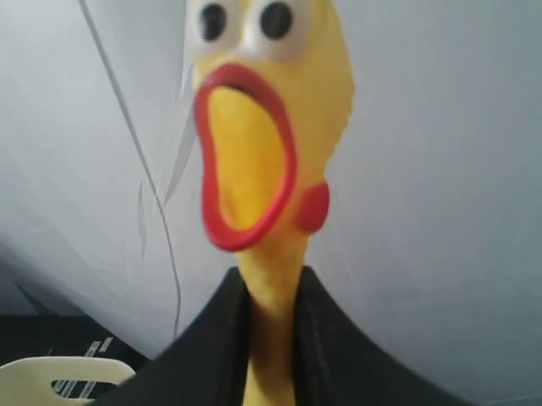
What depth does the camera see point (x=220, y=298) at? Answer in cm. Return JSON. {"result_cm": 9.6}
What depth does the camera see point (x=512, y=112) at? Answer in cm. Return JSON. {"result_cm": 31.6}
What depth does the camera see point (x=395, y=328) at? Answer in cm. Return JSON. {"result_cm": 46.7}
What depth does the camera see point (x=404, y=224) at? Answer in cm. Return JSON. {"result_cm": 39.6}
What depth does the camera see point (x=456, y=349) at? Answer in cm. Return JSON. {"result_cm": 46.0}
